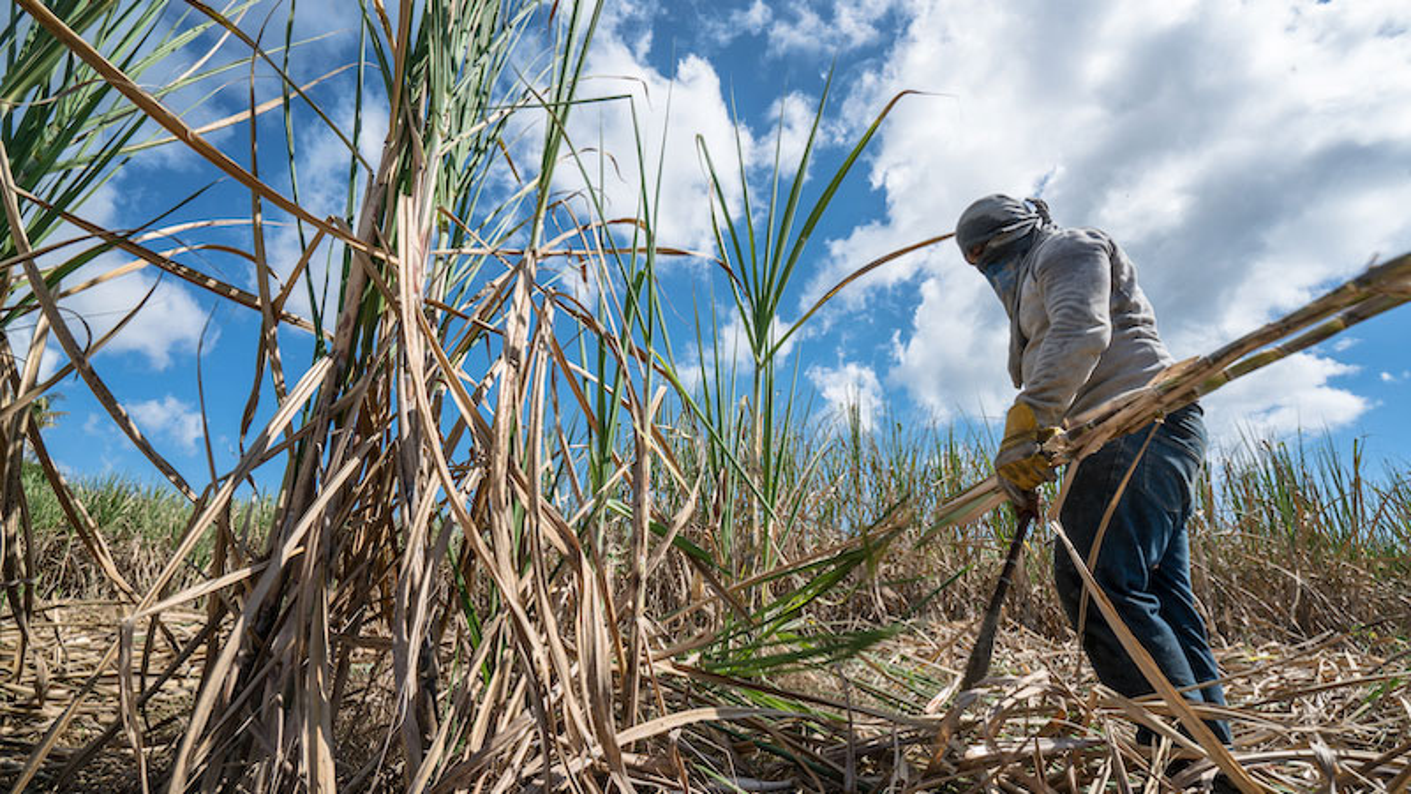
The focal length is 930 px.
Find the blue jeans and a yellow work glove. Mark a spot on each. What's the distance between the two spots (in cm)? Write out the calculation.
Blue jeans: pixel (1142, 560), depth ≈ 277.3 cm
Yellow work glove: pixel (1022, 452), depth ≈ 246.0 cm
Gap across the image ≈ 57.8 cm
Depth gap = 277.3 − 246.0 = 31.3 cm
Total distance = √(gap across the image² + depth gap²) = √(57.8² + 31.3²) = 65.7 cm
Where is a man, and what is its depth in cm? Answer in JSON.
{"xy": [1078, 374], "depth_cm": 278.3}
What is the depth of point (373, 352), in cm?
170.5
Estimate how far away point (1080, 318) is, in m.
2.82
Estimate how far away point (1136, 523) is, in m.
2.79
